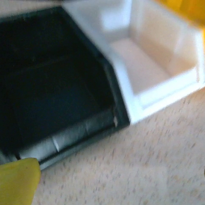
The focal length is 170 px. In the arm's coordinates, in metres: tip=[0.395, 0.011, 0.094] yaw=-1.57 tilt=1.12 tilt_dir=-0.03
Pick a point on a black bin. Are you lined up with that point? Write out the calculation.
Black bin: pixel (46, 94)
Going straight down, the gripper lands at: (116, 194)
Error right in the picture ~ -0.097 m
Error up in the picture ~ 0.121 m
Picture right, in the arm's axes = (cos(yaw), sin(yaw)) = (cos(-1.57), sin(-1.57)) = (0.001, -1.000)
Picture up, in the arm's axes = (-sin(yaw), cos(yaw)) = (1.000, 0.001)
Move = error right * picture right + error up * picture up = -0.097 * (0.001, -1.000) + 0.121 * (1.000, 0.001) = (0.121, 0.097) m
Goal = tip + move = (0.395, 0.011) + (0.121, 0.097) = (0.516, 0.108) m
Length of the move = sqrt(0.121**2 + 0.097**2) = 0.155 m
Lined up (within 0.02 m)? 0.155 >= 0.02, so no
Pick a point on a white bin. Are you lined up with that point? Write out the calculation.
White bin: pixel (153, 64)
Going straight down, the gripper lands at: (116, 194)
Error right in the picture ~ 0.059 m
Error up in the picture ~ 0.194 m
Picture right, in the arm's axes = (cos(yaw), sin(yaw)) = (cos(-1.57), sin(-1.57)) = (0.001, -1.000)
Picture up, in the arm's axes = (-sin(yaw), cos(yaw)) = (1.000, 0.001)
Move = error right * picture right + error up * picture up = 0.059 * (0.001, -1.000) + 0.194 * (1.000, 0.001) = (0.194, -0.059) m
Goal = tip + move = (0.395, 0.011) + (0.194, -0.059) = (0.589, -0.048) m
Length of the move = sqrt(0.194**2 + (-0.059)**2) = 0.203 m
Lined up (within 0.02 m)? 0.203 >= 0.02, so no
